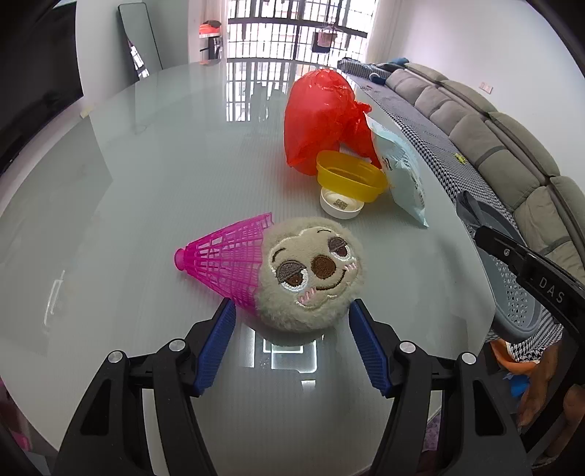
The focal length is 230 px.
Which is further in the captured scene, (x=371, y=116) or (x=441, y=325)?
(x=371, y=116)

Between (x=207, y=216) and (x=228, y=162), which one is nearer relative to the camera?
(x=207, y=216)

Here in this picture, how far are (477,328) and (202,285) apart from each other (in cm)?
23.8

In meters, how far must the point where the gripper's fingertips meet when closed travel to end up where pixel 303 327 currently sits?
0.024

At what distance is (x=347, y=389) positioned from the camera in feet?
0.378

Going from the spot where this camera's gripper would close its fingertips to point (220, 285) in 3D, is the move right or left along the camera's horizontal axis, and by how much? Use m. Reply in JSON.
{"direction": "left", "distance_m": 0.041}

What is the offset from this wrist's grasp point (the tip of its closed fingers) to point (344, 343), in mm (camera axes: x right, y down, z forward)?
(33, 29, 3)

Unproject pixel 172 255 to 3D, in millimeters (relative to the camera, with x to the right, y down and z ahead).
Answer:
(-94, 7, 156)

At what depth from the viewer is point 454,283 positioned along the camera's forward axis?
0.171 m

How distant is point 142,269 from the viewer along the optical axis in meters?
0.145

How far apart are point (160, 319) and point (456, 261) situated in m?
0.268

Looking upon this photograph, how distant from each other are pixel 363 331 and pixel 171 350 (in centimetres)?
8.1

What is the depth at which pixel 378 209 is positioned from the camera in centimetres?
21.2

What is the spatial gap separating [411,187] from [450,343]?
0.139 metres

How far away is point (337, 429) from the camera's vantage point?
0.100m

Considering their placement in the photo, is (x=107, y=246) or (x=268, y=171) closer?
(x=107, y=246)

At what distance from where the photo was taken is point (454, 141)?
1204mm

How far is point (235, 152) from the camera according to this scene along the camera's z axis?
244 millimetres

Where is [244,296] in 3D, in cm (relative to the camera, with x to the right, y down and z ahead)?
(-2.6, 2.7, 11.5)

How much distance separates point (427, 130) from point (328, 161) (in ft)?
5.105

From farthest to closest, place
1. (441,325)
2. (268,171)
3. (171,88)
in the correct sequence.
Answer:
(171,88)
(268,171)
(441,325)

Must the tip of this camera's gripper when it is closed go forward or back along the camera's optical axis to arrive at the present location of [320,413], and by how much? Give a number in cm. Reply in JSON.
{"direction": "back", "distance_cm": 2.5}

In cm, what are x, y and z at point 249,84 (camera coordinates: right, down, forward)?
(-10.6, -39.2, 43.8)

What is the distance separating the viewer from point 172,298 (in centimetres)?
13.7

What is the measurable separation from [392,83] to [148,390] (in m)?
2.999

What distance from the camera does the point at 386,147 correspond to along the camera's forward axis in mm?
157

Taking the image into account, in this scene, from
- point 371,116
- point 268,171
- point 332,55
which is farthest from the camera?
point 332,55
